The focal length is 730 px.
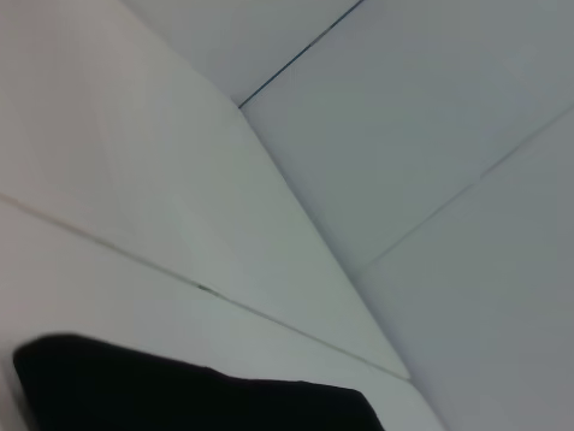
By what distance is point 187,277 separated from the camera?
52.9cm

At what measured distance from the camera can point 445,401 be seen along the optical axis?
0.861 m

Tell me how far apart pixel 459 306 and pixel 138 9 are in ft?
1.848

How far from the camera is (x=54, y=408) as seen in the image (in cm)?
30.5

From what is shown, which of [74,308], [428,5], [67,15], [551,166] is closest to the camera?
[74,308]

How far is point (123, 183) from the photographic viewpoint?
1.831 ft

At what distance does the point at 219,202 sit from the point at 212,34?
411mm

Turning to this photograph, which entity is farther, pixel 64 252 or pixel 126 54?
pixel 126 54

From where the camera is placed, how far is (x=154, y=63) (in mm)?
916

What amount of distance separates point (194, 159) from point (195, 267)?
9.04 inches

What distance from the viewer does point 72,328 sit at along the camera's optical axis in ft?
1.202

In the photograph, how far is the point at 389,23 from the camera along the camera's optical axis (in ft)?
3.518

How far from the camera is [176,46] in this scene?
1048 mm

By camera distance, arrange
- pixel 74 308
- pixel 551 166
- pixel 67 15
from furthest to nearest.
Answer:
1. pixel 551 166
2. pixel 67 15
3. pixel 74 308

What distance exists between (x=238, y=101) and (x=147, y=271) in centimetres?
70.5

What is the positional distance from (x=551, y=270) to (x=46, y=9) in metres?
0.606

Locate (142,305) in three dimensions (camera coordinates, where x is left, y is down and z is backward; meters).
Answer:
(0.086, 0.054, -0.442)

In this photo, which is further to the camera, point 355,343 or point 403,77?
point 403,77

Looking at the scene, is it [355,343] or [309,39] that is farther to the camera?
[309,39]

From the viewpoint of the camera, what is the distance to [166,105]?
82.3 cm

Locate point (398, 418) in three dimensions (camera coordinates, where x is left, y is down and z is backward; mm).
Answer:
(-113, 205, -730)

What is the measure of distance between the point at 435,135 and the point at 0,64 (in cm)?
60.1

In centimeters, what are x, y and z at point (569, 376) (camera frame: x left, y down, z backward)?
(-31.3, 17.8, -79.9)
